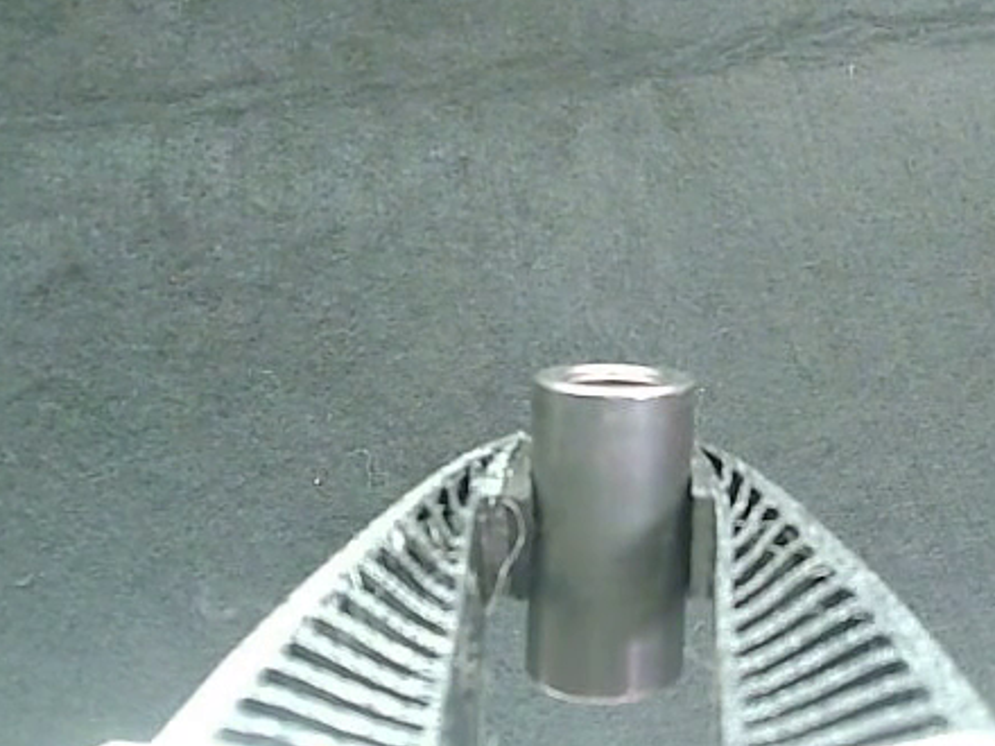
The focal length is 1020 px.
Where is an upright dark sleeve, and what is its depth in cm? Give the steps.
Location: (613, 552)
Edge pixels: (589, 699), (623, 366)
Apparent span = sqrt((623 - 589)^2 + (699 - 366)^2) = 335 px
Actual span: about 4.0 cm
Distance = focal length * actual span / apparent span = 1020 * 4.0 / 335 = 12.2 cm
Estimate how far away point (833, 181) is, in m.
0.330
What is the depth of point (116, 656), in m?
0.253
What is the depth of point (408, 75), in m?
0.324
